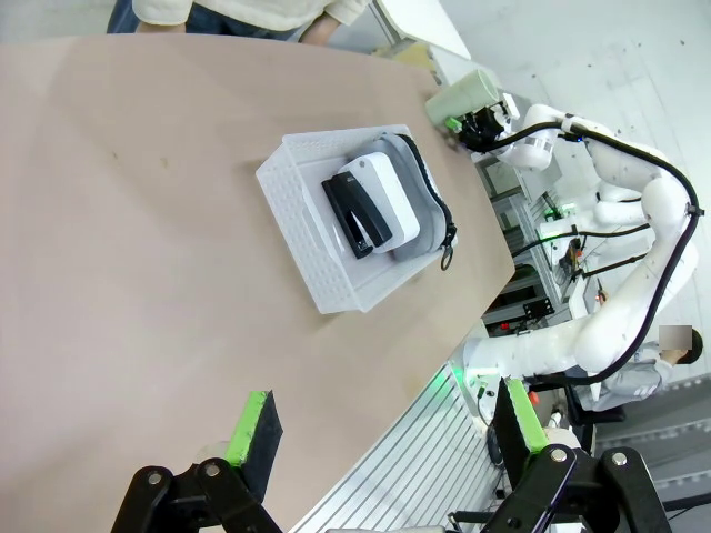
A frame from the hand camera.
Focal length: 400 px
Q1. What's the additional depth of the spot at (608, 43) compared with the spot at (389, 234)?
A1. 1414 mm.

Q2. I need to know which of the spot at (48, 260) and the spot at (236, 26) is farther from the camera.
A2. The spot at (236, 26).

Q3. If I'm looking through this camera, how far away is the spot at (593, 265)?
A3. 2252 mm.

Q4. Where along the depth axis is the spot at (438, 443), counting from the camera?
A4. 829 mm.

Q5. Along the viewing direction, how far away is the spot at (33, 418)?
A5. 234 mm.

